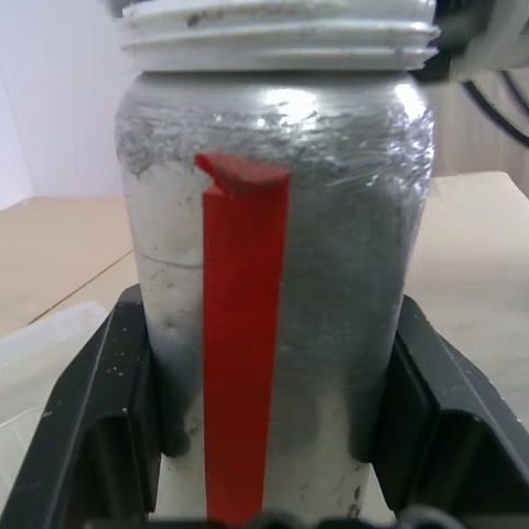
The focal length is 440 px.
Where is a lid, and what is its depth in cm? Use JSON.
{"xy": [170, 35], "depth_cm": 5.5}
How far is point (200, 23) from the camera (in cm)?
5.3
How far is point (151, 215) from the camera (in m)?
0.061
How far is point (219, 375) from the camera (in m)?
0.060
